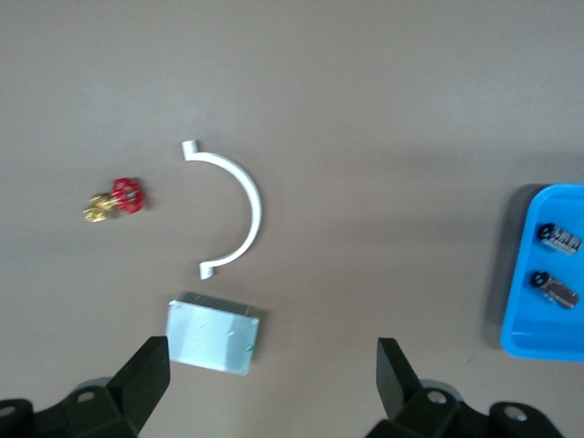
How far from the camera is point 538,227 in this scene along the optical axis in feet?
1.666

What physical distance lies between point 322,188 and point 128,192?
10.54 inches

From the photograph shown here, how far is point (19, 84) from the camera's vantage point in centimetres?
47.9

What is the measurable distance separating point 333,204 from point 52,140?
41.0 cm

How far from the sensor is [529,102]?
18.54 inches

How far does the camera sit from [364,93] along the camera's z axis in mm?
473

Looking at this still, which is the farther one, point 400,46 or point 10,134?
point 10,134

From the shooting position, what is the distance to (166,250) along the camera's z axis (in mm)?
533

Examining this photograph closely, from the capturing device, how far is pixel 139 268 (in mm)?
541

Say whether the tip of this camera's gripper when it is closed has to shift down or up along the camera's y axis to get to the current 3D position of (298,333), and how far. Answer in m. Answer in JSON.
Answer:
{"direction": "down", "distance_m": 0.113}

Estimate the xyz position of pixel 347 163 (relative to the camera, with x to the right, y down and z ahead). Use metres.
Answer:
(0.073, -0.083, 0.496)

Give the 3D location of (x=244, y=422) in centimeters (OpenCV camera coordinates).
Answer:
(-8.7, 34.2, 60.3)

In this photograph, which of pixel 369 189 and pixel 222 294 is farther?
pixel 222 294

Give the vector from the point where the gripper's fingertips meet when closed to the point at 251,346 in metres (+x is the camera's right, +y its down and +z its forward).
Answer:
(-0.054, 0.121, 0.361)

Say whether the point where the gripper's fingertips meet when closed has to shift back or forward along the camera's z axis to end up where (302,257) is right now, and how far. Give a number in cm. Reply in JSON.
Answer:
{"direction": "forward", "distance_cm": 36.6}

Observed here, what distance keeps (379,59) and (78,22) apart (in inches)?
15.61

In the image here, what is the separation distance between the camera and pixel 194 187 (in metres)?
0.509

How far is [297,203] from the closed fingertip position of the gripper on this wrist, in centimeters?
35.8

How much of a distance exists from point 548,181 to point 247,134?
42.9 cm

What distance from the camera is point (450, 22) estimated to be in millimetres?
450

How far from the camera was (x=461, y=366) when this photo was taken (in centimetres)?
56.8

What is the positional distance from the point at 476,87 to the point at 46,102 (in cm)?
58.5

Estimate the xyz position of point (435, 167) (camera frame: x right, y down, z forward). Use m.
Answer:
(0.197, -0.078, 0.494)

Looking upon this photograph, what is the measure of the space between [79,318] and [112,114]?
326 mm

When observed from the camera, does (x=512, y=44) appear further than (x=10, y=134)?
No
